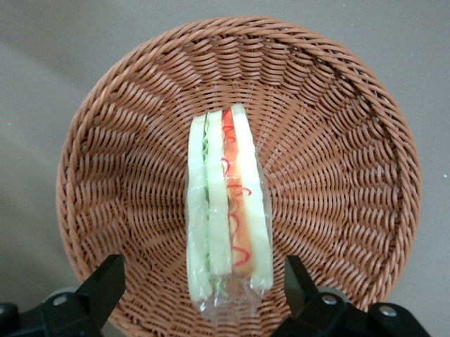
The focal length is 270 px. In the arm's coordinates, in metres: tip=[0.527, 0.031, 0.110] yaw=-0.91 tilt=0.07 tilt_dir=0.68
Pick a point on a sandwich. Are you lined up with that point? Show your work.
Sandwich: pixel (226, 196)
Going straight down, the gripper lands at: (206, 259)
Gap right in the picture ≈ 0.012 m
Gap up in the picture ≈ 0.035 m
Picture right, in the arm's axes = (cos(yaw), sin(yaw)) = (cos(-0.91), sin(-0.91)) = (0.614, -0.790)
Picture up, in the arm's axes = (-sin(yaw), cos(yaw)) = (0.790, 0.614)
Move = gap right × picture right + gap up × picture up = 0.012 × (0.614, -0.790) + 0.035 × (0.790, 0.614) = (0.035, 0.012) m
Target = tip + move = (0.527, 0.031) + (0.035, 0.012) = (0.562, 0.043) m
Distance to move = √(0.035² + 0.012²) = 0.037 m
Lined up (within 0.02 m)? 0.037 ≥ 0.02, so no
